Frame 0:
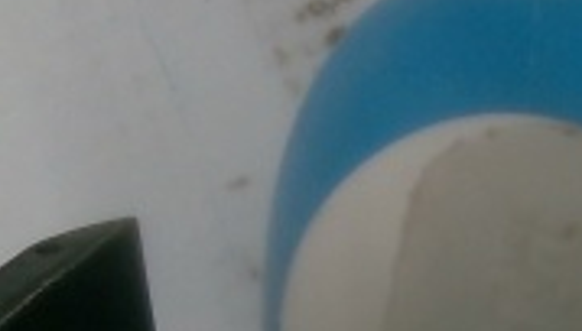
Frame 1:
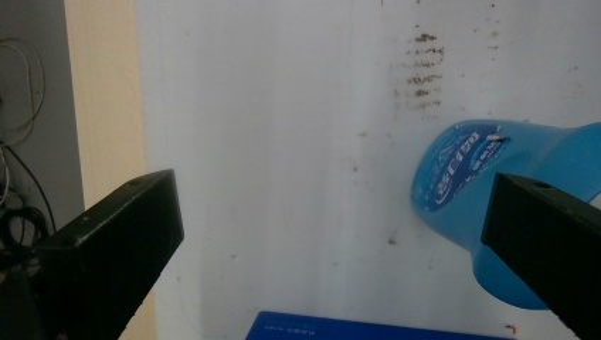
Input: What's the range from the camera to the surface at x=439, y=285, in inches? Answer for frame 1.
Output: approx. 11.3 in
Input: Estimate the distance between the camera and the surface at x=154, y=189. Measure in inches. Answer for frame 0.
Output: approx. 10.2 in
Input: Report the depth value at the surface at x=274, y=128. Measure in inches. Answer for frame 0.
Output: approx. 9.7 in
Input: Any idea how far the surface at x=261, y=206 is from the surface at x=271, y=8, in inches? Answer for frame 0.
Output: approx. 2.6 in
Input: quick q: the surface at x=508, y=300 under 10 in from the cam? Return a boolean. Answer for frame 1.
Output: true
